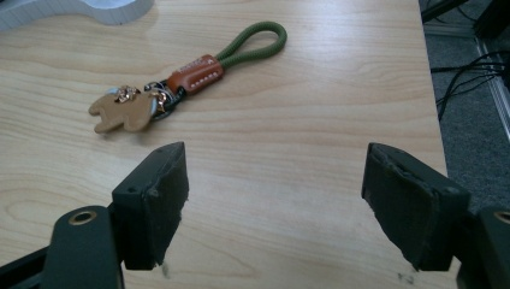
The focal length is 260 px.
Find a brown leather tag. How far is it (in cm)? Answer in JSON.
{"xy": [201, 74], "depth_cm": 18.8}
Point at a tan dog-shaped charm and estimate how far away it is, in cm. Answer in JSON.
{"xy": [126, 106], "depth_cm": 17.8}
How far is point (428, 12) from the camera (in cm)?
116.2
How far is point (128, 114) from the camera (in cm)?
17.4
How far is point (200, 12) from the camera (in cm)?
24.2
